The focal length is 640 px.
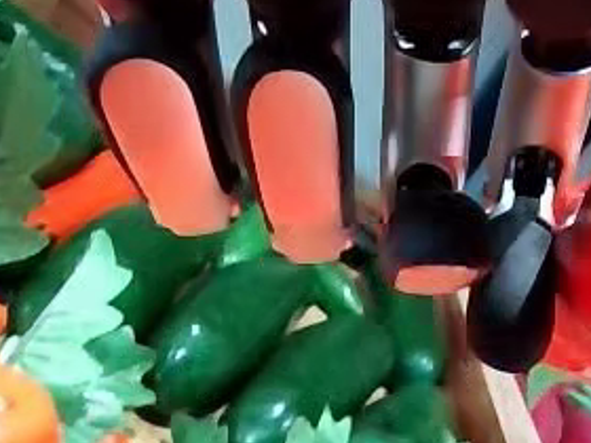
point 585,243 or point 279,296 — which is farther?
point 279,296

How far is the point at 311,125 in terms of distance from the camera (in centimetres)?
9.6

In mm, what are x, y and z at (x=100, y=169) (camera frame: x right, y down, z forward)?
(-83, -20, 301)

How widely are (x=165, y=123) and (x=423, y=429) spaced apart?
17.7 centimetres

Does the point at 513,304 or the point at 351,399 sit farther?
the point at 351,399

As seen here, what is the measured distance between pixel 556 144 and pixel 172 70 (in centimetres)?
7.2

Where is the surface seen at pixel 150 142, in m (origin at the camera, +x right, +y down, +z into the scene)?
(-0.021, -0.011, 0.102)

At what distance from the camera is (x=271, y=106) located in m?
0.094

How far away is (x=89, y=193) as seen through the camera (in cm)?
28.2

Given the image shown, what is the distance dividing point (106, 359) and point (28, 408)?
4.6 cm

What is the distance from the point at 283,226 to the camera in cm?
11.2

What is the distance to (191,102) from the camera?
9.7 centimetres

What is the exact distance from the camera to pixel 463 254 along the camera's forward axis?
11.1 cm

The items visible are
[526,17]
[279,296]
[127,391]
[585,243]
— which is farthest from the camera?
[279,296]

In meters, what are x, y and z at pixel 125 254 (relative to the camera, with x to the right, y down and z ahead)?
(-0.057, 0.012, 0.228)

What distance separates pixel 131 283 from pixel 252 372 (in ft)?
0.175

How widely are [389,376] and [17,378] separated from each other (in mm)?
204

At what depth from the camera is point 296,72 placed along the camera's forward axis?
0.090 meters

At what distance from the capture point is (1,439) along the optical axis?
0.140 m

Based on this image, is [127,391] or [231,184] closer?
[231,184]

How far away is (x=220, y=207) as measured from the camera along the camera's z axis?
11.2 centimetres

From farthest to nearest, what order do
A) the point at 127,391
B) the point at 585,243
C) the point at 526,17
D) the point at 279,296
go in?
the point at 279,296 → the point at 127,391 → the point at 585,243 → the point at 526,17

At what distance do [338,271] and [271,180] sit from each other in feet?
0.984
